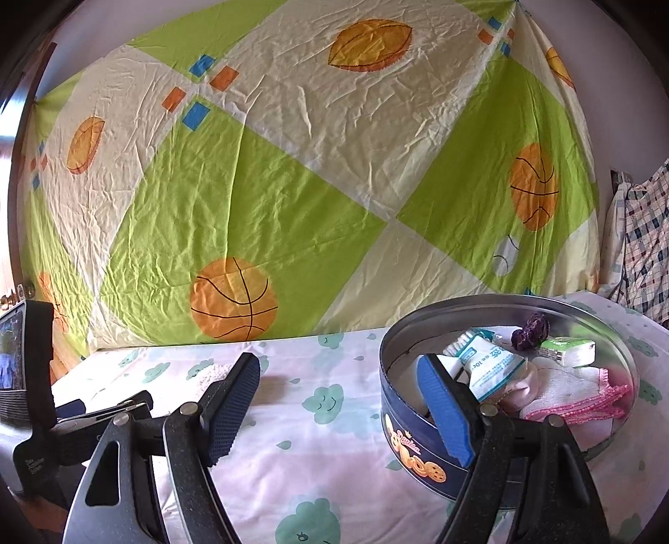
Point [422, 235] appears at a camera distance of 14.6 inches.
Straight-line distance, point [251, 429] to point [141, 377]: 10.2 inches.
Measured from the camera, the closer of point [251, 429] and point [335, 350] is point [251, 429].
